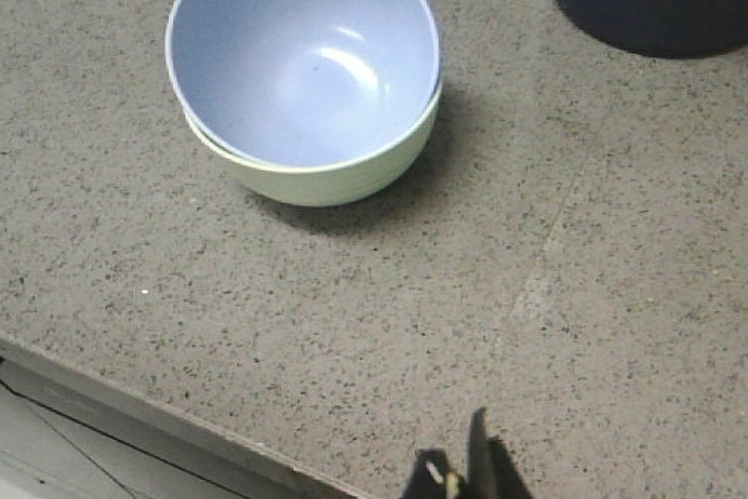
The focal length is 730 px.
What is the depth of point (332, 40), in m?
0.409
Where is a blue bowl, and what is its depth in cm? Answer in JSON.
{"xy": [304, 65], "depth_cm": 40.9}
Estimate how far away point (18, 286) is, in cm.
37.8
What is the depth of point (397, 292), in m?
0.370
